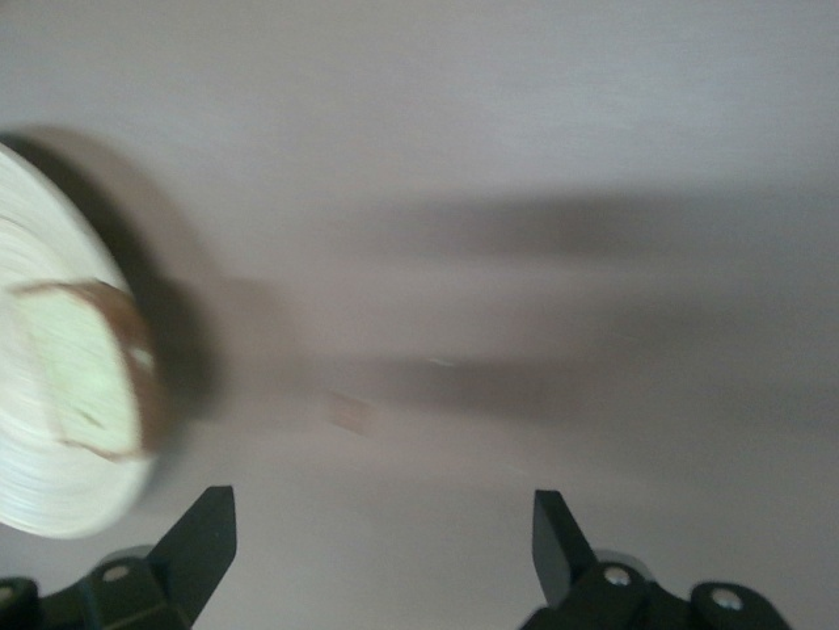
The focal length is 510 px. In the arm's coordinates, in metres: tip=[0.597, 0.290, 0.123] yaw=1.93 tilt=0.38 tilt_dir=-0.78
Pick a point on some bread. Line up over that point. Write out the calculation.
Bread: at (85, 334)
Spot straight below the gripper: (478, 367)
Error right in the picture ≈ -0.219 m
Error up in the picture ≈ 0.016 m
Picture right, in the arm's axes = (cos(yaw), sin(yaw)) = (cos(1.93), sin(1.93)) = (-0.352, 0.936)
Picture up, in the arm's axes = (-sin(yaw), cos(yaw)) = (-0.936, -0.352)
Move = error right · picture right + error up · picture up = -0.219 · (-0.352, 0.936) + 0.016 · (-0.936, -0.352) = (0.062, -0.211) m
Goal = tip + move = (0.597, 0.290) + (0.062, -0.211) = (0.659, 0.079) m
Length of the move = √(0.062² + (-0.211)²) = 0.220 m
Lined up already (within 0.02 m)? 0.220 ≥ 0.02, so no
